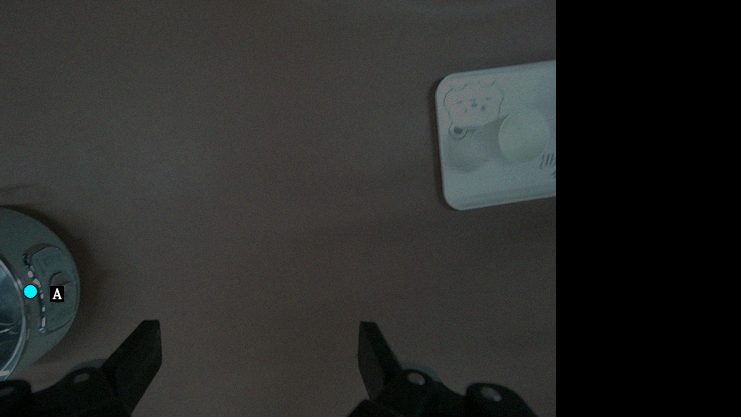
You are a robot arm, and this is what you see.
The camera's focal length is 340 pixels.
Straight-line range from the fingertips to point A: 39.5cm.
